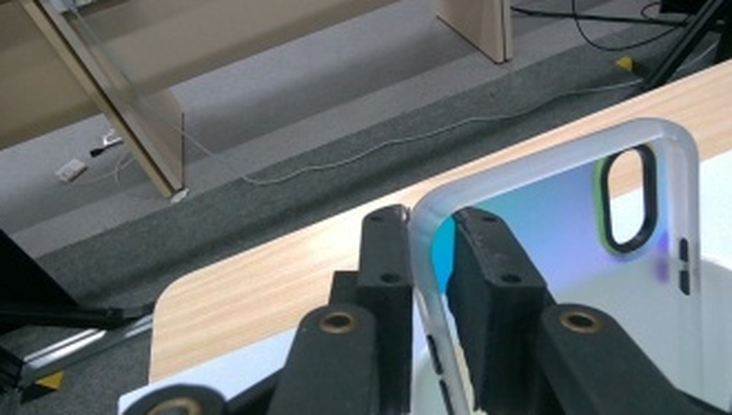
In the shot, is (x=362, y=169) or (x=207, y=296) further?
(x=362, y=169)

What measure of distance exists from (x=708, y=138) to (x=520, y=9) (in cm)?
175.7

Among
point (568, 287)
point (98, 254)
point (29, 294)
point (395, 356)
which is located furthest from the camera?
point (98, 254)

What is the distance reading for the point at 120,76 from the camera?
1311 mm

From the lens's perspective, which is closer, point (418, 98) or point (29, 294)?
point (29, 294)

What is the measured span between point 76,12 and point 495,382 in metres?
1.41

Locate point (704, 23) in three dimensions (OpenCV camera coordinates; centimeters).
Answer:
(85.1, -46.3, 116.4)

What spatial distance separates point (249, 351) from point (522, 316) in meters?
0.22

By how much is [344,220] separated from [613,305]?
9.85 inches

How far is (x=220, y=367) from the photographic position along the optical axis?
0.860 feet

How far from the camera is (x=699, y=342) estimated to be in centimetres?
11.6

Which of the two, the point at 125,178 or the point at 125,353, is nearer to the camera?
the point at 125,353

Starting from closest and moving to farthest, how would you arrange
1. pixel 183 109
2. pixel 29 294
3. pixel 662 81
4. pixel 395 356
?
pixel 395 356
pixel 29 294
pixel 662 81
pixel 183 109

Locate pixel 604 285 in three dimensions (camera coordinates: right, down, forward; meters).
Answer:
(0.062, 0.020, 0.122)

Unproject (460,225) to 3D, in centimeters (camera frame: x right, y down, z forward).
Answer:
(1.8, 0.3, 9.1)

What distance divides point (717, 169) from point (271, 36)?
1291 mm

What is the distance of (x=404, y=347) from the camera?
7.7cm

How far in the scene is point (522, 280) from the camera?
0.07 meters

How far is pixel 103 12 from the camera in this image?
47.59 inches

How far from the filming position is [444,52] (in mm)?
1788

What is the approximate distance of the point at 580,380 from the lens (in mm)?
55

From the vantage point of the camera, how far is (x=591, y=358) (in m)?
0.06

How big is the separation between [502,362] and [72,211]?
1.83 metres
